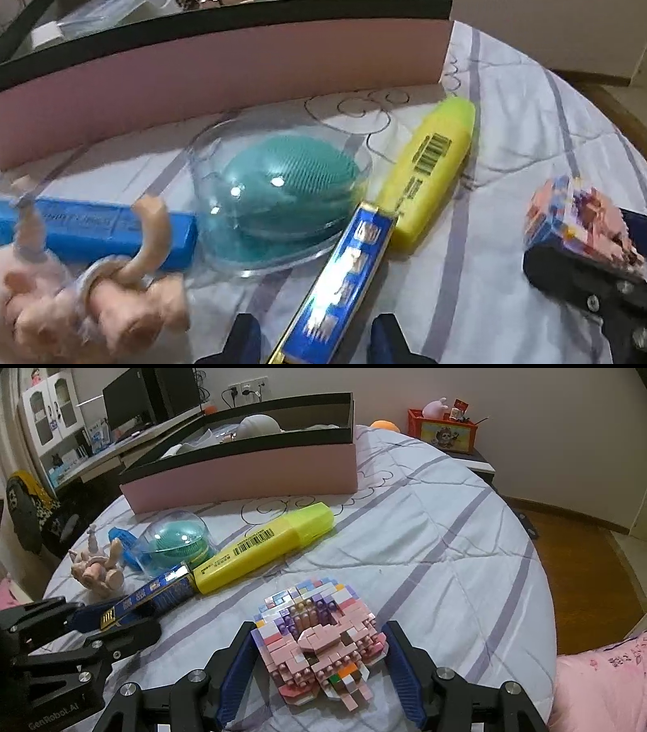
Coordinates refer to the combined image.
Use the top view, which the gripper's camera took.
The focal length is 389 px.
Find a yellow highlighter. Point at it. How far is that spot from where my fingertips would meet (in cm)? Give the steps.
Where the fingertips would meet: at (311, 326), depth ≈ 13.1 cm
Yellow highlighter: at (432, 170), depth ≈ 15.8 cm
Ahead = object depth − fingertip depth = 15.8 − 13.1 = 2.7 cm
Right of the fingertips ≈ 5.1 cm
Down from the fingertips ≈ -5.8 cm
Distance = √(ahead² + right² + down²) = √(2.7² + 5.1² + (-5.8)²) = 8.2 cm
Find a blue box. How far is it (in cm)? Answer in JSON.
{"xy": [89, 230], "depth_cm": 12.7}
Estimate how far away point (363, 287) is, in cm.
11.6
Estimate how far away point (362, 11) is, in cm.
18.3
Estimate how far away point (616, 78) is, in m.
2.074
